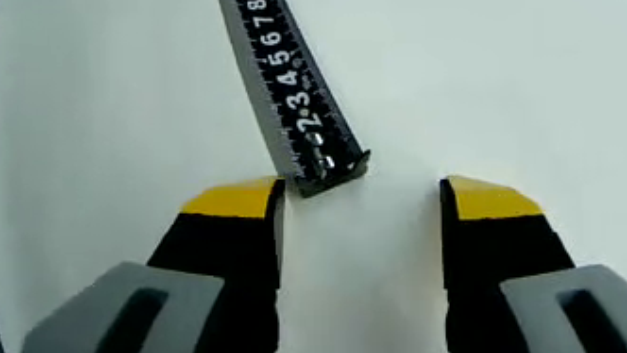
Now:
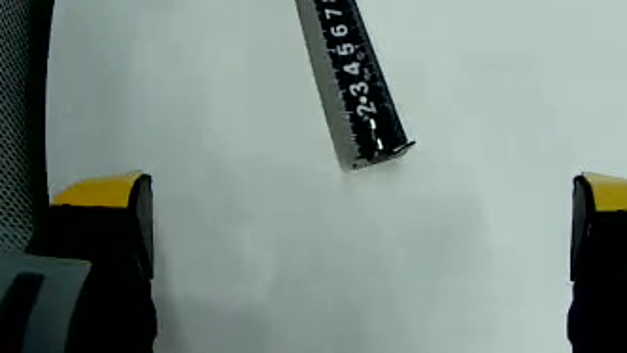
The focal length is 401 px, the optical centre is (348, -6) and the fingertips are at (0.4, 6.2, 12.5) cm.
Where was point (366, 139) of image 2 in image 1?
[311, 157]
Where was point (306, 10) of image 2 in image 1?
[233, 20]
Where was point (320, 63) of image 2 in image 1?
[250, 75]
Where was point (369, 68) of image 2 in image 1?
[307, 76]
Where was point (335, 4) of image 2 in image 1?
[265, 11]
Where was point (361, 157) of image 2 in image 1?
[307, 179]
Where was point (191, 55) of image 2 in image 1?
[117, 85]
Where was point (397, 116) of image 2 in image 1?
[346, 125]
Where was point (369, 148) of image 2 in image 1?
[315, 167]
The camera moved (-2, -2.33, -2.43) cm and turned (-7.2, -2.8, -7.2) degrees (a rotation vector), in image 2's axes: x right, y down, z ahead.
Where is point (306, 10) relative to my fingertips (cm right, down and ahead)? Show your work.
In image 1: (233, 20)
Lens distortion: small
Corrected for the turn = (233, 20) rotated by (7.2, 2.8, 7.2) degrees = (255, -44)
Disparity in y = -44 − 10 = -54 px
Pixels from centre = -44 − (-6) = -38 px
Depth = (focal length × move down − pixels from centre × move ahead) / disparity = (401 × (-2.33) − (-38) × (-2.43)) / (-54) = (-934.33 − 92.34) / (-54) = -1026.67 / (-54) = 19.0 cm
Right of the camera = (x − centre x) × depth / focal length = (306 − 348) × 19.0 / 401 = -2.0 cm
Down from the camera = (y − centre y) × depth / focal length = (10 − (-6)) × 19.0 / 401 = 0.8 cm
Offset = (right, down, depth) − fingertips = (-2.0, 0.8, 19.0) − (0.4, 6.2, 12.5) = (-2.4, -5.4, 6.5) cm
Would the fingertips close on that exact spot? no
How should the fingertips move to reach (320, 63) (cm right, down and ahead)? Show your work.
In image 1: (250, 75)
Lens distortion: small
Corrected for the turn = (250, 75) rotated by (7.2, 2.8, 7.2) degrees = (266, 12)
Disparity in x = 266 − 320 = -54 px
Pixels from centre = 266 − 348 = -82 px
Depth = (focal length × move right − pixels from centre × move ahead) / disparity = (401 × (-2) − (-82) × (-2.43)) / (-54) = (-802 − 199.26) / (-54) = -1001.26 / (-54) = 18.5 cm
Right of the camera = (x − centre x) × depth / focal length = (320 − 348) × 18.5 / 401 = -1.3 cm
Down from the camera = (y − centre y) × depth / focal length = (63 − (-6)) × 18.5 / 401 = 3.2 cm
Offset = (right, down, depth) − fingertips = (-1.3, 3.2, 18.5) − (0.4, 6.2, 12.5) = (-1.7, -3.0, 6.0) cm
Would the fingertips close on that exact spot? no
